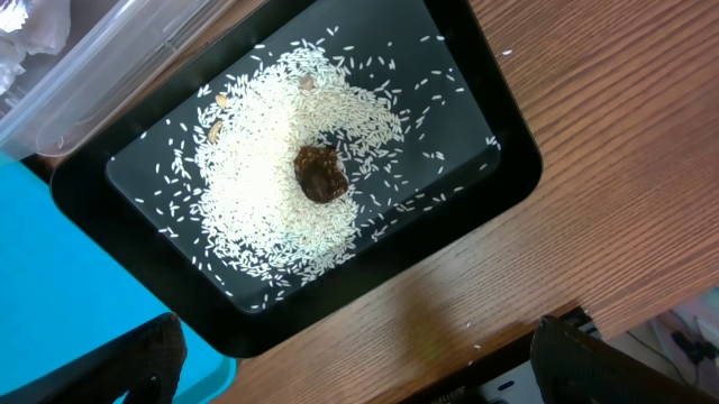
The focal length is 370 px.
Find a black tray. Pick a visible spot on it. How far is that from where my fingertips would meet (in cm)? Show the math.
Where the fingertips would meet: pixel (355, 334), depth ≈ 9.5 cm
Black tray: pixel (498, 173), depth ≈ 27.8 cm
Ahead = object depth - fingertip depth = 27.8 - 9.5 = 18.3 cm
Right of the fingertips ≈ 10.8 cm
Down from the fingertips ≈ -5.6 cm
Straight-line distance = √(ahead² + right² + down²) = √(18.3² + 10.8² + (-5.6)²) = 22.0 cm
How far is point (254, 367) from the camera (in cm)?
34.1
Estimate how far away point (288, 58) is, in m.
0.238
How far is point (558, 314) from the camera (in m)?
0.343
